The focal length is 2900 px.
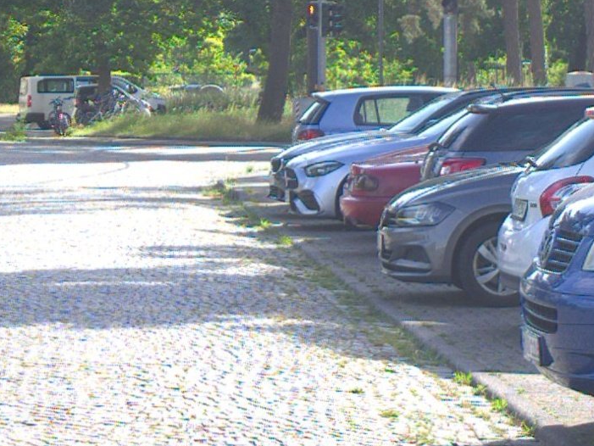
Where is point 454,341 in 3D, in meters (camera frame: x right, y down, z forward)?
(0.97, 0.72, 18.03)

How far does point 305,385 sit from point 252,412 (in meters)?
1.23

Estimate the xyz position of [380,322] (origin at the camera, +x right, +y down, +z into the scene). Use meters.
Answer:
(0.56, 0.67, 19.70)

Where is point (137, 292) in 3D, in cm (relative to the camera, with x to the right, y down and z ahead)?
(-113, 49, 2064)

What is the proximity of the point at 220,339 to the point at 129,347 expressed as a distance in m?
0.92

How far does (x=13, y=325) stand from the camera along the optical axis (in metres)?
17.8

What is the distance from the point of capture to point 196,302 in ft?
65.6

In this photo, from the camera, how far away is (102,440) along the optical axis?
12.5m

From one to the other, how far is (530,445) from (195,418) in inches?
60.4

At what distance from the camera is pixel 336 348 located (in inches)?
672

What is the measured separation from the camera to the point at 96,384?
14487 mm

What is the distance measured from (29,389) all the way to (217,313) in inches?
202

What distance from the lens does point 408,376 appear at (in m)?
15.9

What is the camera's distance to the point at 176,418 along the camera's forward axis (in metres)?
13.5

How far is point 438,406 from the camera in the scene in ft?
47.9

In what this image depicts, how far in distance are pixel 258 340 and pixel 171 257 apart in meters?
7.81

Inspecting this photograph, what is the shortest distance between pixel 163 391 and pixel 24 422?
148 centimetres

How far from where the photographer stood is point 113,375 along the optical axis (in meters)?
14.9
